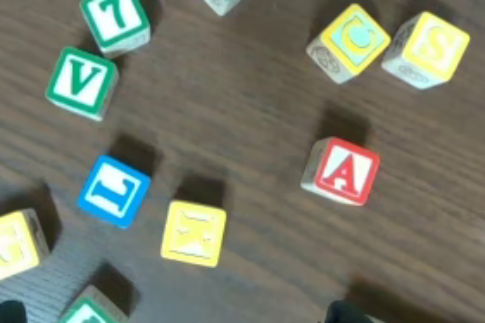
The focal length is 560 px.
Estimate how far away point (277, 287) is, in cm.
32.4
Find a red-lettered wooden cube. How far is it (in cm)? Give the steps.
Pixel: (340, 170)
Opposite edges: (310, 159), (371, 182)
Span in the image = √((371 − 310)² + (182 − 159)²) = 65 px
True span ≈ 3.4 cm
Depth = focal length × true span ÷ span in the image = 560 × 3.4 ÷ 65 = 29.3 cm
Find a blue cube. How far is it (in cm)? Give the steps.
Pixel: (118, 185)
Opposite edges: (101, 217), (127, 166)
Span in the image = √((127 − 101)² + (217 − 166)²) = 57 px
True span ≈ 3.0 cm
Depth = focal length × true span ÷ span in the image = 560 × 3.0 ÷ 57 = 29.5 cm
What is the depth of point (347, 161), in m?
0.300
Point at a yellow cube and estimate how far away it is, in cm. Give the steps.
Pixel: (194, 221)
Opposite edges: (166, 228), (222, 239)
Span in the image = √((222 − 166)² + (239 − 228)²) = 57 px
True span ≈ 3.0 cm
Depth = focal length × true span ÷ span in the image = 560 × 3.0 ÷ 57 = 29.5 cm
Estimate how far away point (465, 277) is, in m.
0.326
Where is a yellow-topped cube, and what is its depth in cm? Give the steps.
Pixel: (351, 42)
Opposite edges: (324, 70), (374, 20)
Span in the image = √((374 − 324)² + (70 − 20)²) = 71 px
True span ≈ 3.8 cm
Depth = focal length × true span ÷ span in the image = 560 × 3.8 ÷ 71 = 30.0 cm
